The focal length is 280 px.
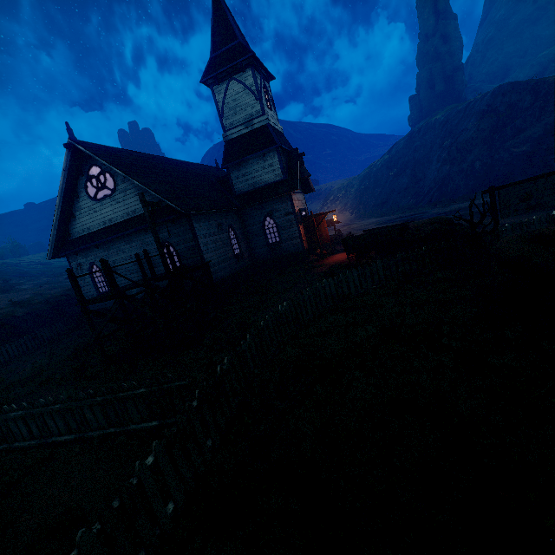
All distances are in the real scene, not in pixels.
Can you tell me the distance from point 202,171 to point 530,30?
10202 cm

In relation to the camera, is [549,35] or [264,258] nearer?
[264,258]

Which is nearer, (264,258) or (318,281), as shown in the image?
(318,281)

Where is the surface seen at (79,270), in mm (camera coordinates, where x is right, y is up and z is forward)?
(-12965, 426, 18156)

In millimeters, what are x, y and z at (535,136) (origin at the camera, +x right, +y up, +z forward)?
(27803, 15187, 29906)

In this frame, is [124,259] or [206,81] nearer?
[124,259]

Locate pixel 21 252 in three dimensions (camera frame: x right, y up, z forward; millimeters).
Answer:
(-63140, 6090, 68375)

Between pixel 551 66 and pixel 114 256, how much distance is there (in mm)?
86466

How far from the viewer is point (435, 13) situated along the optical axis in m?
57.4

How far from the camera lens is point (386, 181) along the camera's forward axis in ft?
174

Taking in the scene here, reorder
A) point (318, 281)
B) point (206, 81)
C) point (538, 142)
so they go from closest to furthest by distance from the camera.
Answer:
point (318, 281) < point (206, 81) < point (538, 142)

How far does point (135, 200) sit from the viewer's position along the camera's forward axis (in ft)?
50.3

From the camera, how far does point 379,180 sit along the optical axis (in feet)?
182

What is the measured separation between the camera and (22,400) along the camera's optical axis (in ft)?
29.3

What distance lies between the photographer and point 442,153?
41.6m

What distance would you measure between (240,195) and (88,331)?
42.0ft

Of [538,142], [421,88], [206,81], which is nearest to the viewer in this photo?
[206,81]

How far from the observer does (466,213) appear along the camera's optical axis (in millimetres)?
21641

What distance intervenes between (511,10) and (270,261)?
11747 cm

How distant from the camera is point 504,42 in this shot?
7481 centimetres

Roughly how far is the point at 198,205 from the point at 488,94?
47134 mm

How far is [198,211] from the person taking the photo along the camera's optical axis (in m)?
14.5

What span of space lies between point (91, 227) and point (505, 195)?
68.9 ft
